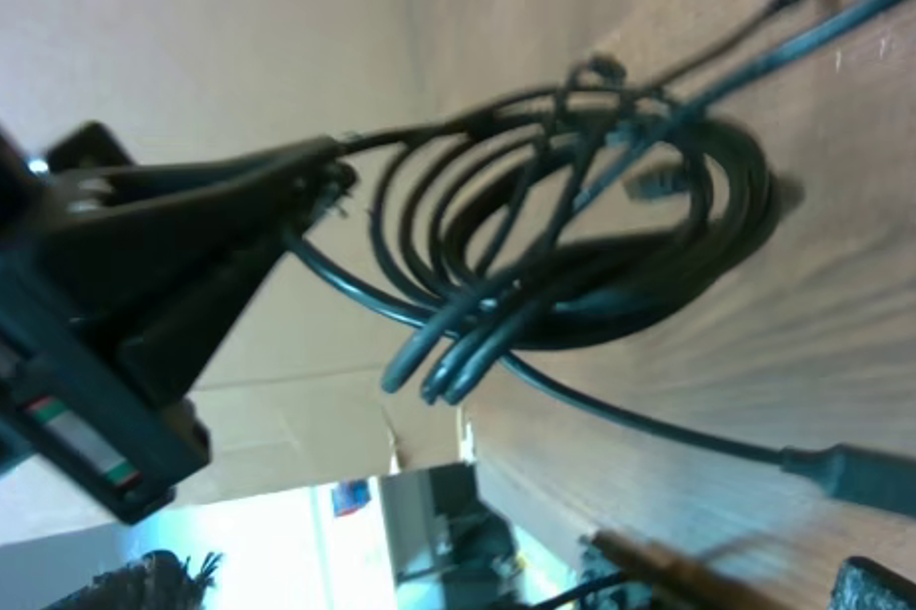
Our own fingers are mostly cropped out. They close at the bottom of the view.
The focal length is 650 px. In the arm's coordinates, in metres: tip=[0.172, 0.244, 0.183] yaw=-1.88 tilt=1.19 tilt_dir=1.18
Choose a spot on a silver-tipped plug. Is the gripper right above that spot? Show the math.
Silver-tipped plug: pixel (903, 483)
Where the gripper would land: right of the image
Gap right in the image ~ -0.080 m
Gap up in the image ~ -0.073 m
Image right, in the arm's axes = (cos(yaw), sin(yaw)) = (cos(-1.88), sin(-1.88)) = (-0.304, -0.953)
Image up, in the arm's axes = (-sin(yaw), cos(yaw)) = (0.953, -0.304)
Move = gap right * image right + gap up * image up = -0.080 * (-0.304, -0.953) + (-0.073) * (0.953, -0.304) = (-0.045, 0.098) m
New position = tip + move = (0.172, 0.244) + (-0.045, 0.098) = (0.127, 0.342) m
Distance to move = sqrt((-0.045)**2 + 0.098**2) = 0.108 m
Lined up (within 0.02 m)? 0.108 >= 0.02, so no
